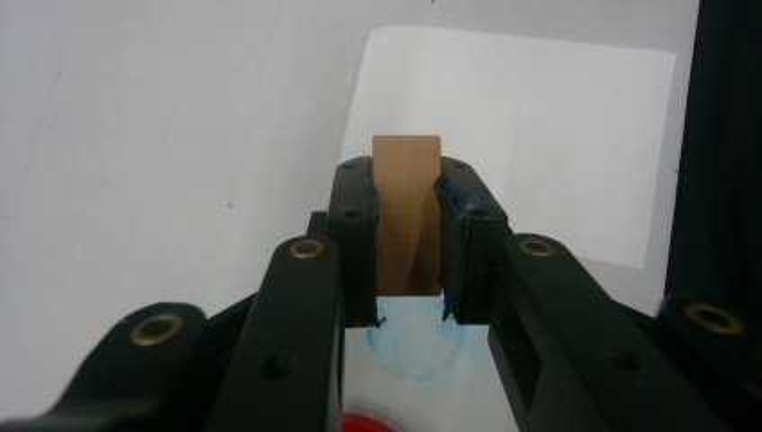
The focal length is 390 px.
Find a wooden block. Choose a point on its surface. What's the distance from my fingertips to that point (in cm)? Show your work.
Where the fingertips would meet: pixel (398, 199), depth ~ 10.8 cm
Wooden block: pixel (405, 155), depth ~ 9.2 cm
Ahead = object depth - fingertip depth = 9.2 - 10.8 = -1.6 cm
Right of the fingertips ~ 0.1 cm
Down from the fingertips ~ -1.0 cm
Straight-line distance = sqrt(ahead**2 + right**2 + down**2) = sqrt((-1.6)**2 + 0.1**2 + (-1.0)**2) = 1.9 cm
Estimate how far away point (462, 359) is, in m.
0.179
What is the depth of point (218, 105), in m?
0.215
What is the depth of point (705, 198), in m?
0.173
